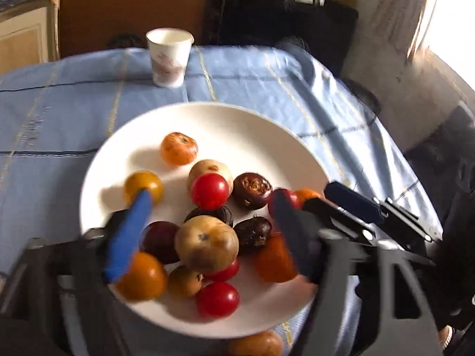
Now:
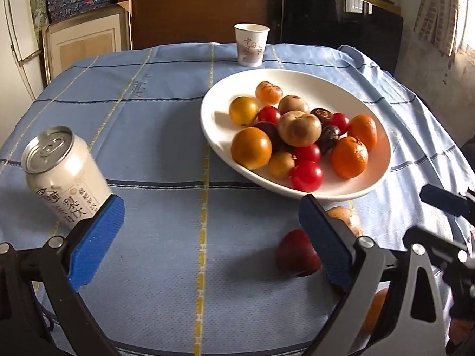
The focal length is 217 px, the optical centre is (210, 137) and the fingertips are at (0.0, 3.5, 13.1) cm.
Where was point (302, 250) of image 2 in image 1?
out of view
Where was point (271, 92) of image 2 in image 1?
[180, 153]
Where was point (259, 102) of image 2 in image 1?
[165, 166]
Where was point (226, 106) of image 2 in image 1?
[122, 171]
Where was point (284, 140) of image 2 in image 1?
[184, 262]
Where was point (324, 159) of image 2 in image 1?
[247, 261]
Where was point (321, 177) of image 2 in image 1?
[237, 300]
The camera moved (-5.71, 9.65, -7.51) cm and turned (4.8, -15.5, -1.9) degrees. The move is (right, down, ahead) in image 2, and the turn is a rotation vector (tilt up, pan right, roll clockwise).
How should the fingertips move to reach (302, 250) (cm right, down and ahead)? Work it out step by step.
In image 1: out of view, so can't triangulate
Depth by eye ≈ 12.9 cm
Right of the camera ≈ 6.6 cm
Down from the camera ≈ 8.0 cm
From the fingertips = (right, down, depth) − fingertips = (6.6, 8.0, 12.9) − (0.0, 3.5, 13.1) = (6.6, 4.5, -0.2) cm
Between the fingers? no
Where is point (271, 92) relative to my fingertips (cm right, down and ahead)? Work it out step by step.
In image 1: (180, 153)
Lens distortion: small
Corrected for the turn = (180, 153) rotated by (-4.8, 15.5, 1.9) degrees = (238, 171)
Shift in y = 171 − 92 = 79 px
Pixels from centre = 171 − 137 = 34 px
Depth = (focal length × move down − pixels from centre × move ahead) ÷ shift = (217 × 9.65 − 34 × (-7.51)) ÷ 79 = (2094.05 − (-255.34)) ÷ 79 = 2349.39 ÷ 79 = 29.7 cm
Right of the camera ≈ 8.7 cm
Down from the camera ≈ -6.4 cm
From the fingertips = (right, down, depth) − fingertips = (8.7, -6.4, 29.7) − (0.0, 3.5, 13.1) = (8.7, -9.9, 16.6) cm
Between the fingers? no
